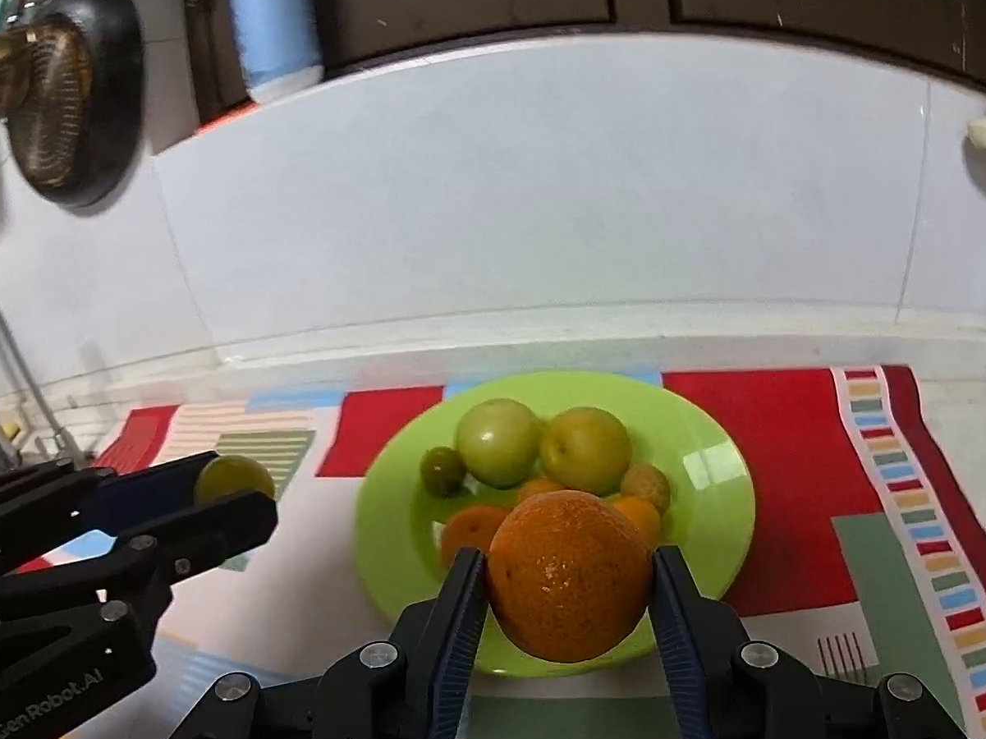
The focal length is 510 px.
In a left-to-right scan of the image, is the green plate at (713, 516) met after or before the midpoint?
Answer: After
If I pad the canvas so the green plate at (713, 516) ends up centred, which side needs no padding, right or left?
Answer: Left
